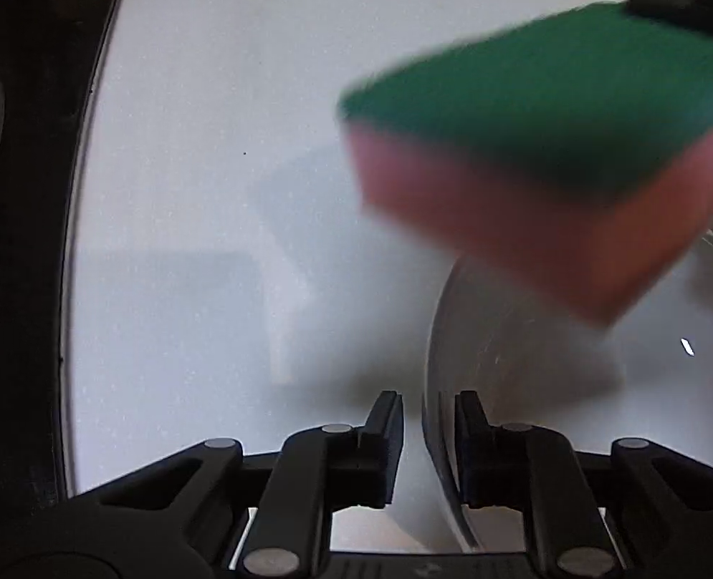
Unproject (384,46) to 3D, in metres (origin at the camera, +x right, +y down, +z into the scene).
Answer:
(0.012, -0.129, 0.265)

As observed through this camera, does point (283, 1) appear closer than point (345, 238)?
No

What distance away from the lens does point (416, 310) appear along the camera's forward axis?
8.33 inches

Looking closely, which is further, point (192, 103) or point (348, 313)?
point (192, 103)

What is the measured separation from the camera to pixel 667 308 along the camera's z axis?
0.172m

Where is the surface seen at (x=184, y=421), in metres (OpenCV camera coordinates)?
(-0.066, 0.049, 0.191)

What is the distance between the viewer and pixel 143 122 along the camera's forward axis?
241 millimetres

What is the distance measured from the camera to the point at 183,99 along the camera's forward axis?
0.808ft

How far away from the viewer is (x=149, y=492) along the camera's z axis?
8.0cm

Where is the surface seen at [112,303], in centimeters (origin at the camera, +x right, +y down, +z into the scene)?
(-10.2, 0.6, 20.7)

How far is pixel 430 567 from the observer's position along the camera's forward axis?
0.060 meters

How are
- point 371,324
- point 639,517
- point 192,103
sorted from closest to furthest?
point 639,517 < point 371,324 < point 192,103

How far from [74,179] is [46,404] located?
0.105m

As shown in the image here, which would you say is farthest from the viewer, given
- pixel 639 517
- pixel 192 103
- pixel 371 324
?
pixel 192 103

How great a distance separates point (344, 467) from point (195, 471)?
1.12 inches

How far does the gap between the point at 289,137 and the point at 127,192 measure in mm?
79

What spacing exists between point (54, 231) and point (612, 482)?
231 mm

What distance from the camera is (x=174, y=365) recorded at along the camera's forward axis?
199 mm

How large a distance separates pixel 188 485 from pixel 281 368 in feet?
0.397

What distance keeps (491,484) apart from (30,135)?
26.5 cm

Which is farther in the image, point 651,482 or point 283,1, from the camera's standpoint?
point 283,1

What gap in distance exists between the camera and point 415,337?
0.208 metres

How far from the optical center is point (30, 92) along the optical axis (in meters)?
0.243
